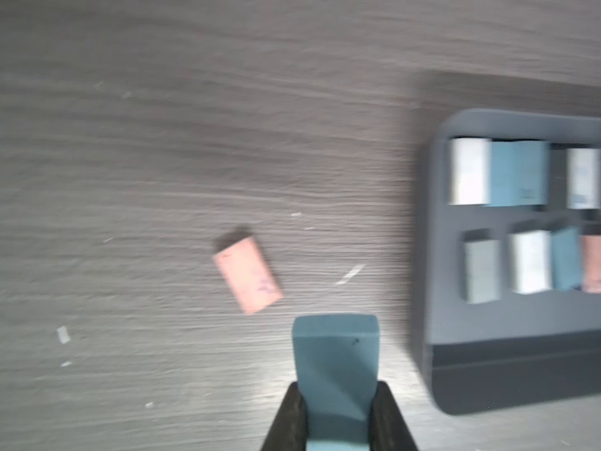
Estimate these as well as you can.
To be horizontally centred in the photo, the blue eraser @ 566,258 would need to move left.
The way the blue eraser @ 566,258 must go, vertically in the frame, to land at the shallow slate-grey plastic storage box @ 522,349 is down.
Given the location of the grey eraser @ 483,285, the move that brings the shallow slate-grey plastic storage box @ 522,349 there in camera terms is 4.6 cm to the left, 5.5 cm up and 2.3 cm back.
